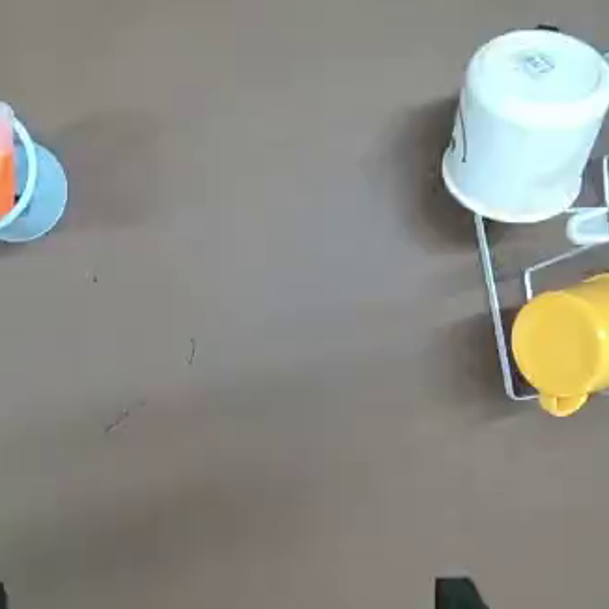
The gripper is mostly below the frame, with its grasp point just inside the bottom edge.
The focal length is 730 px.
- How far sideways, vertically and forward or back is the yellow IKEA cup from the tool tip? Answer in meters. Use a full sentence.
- The gripper-frame move from the fingertips to the yellow IKEA cup is 0.196 m right, 0.019 m up and 0.274 m forward.
